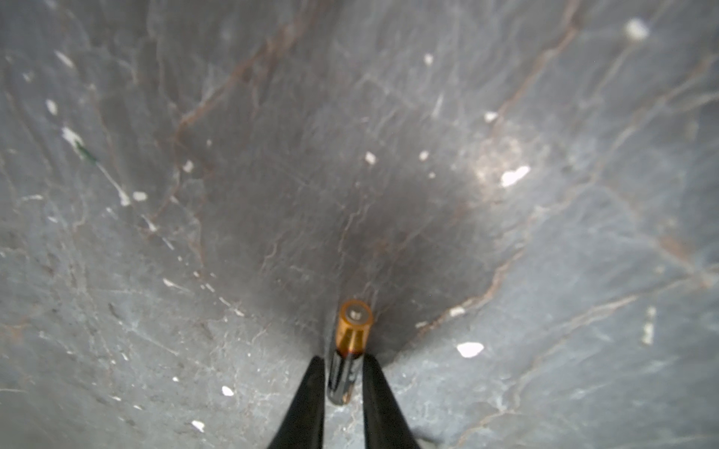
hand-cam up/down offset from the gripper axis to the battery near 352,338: 1.7 centimetres up
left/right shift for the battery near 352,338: 0.4 centimetres right
